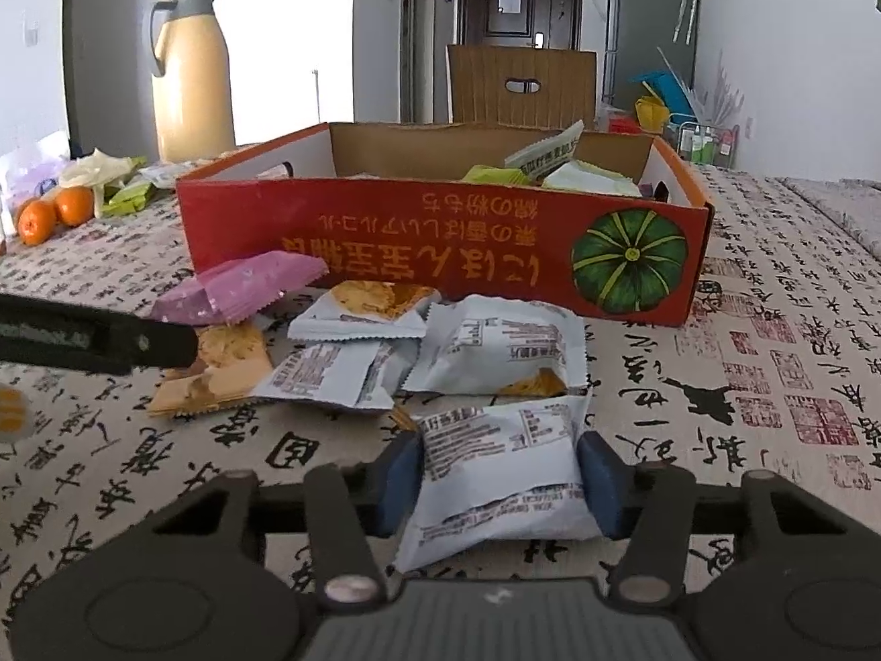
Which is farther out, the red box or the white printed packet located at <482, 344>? The red box
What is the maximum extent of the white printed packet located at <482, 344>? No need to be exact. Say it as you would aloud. Three inches
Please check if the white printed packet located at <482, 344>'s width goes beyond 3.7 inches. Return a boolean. False
